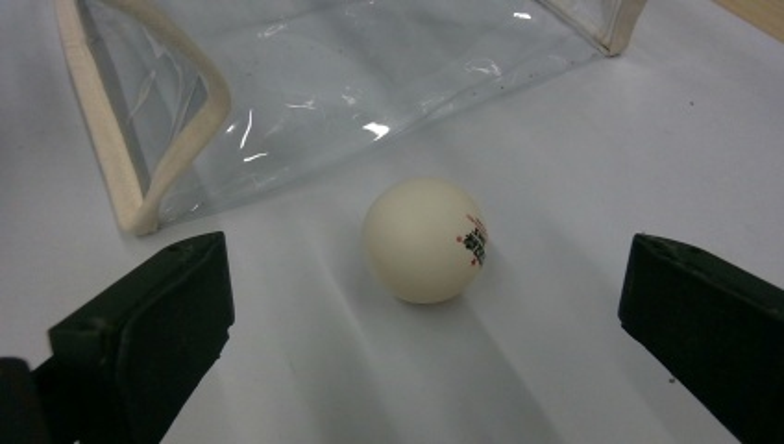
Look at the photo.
Query: How far away from the viewer does the white table tennis ball sit? Measure in centimeters.
Result: 11.2 centimetres
Query: Hey, how wide's the white table tennis ball? Measure in centimeters.
Result: 3.5 centimetres
